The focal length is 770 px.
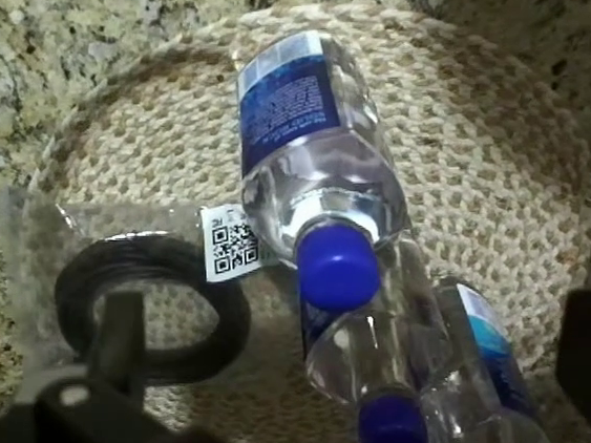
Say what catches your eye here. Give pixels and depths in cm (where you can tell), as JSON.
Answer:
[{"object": "round woven mat", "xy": [482, 108], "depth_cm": 45.1}, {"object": "coiled black cable", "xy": [225, 334]}]

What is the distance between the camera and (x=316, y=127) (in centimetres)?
32.6

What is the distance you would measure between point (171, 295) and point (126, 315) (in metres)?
0.374

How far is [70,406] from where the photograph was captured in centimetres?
10.8

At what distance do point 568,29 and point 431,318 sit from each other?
0.563 feet

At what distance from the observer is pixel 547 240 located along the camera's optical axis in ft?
1.676

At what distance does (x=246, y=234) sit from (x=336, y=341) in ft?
0.346

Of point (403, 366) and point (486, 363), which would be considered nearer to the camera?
point (403, 366)

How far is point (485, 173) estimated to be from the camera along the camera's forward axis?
47.7 centimetres

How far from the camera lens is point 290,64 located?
37.4 cm

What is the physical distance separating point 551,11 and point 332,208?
198mm

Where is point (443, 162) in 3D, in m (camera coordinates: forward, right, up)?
(0.469, 0.086, 0.035)

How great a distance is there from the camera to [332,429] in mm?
597

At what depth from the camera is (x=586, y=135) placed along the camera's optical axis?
0.472m

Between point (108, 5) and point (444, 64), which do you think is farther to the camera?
point (444, 64)

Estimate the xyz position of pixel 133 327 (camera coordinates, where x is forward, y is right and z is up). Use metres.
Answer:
(0.138, -0.030, -0.019)

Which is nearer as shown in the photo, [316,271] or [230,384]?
[316,271]

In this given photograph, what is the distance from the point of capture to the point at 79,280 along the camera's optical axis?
0.475 meters
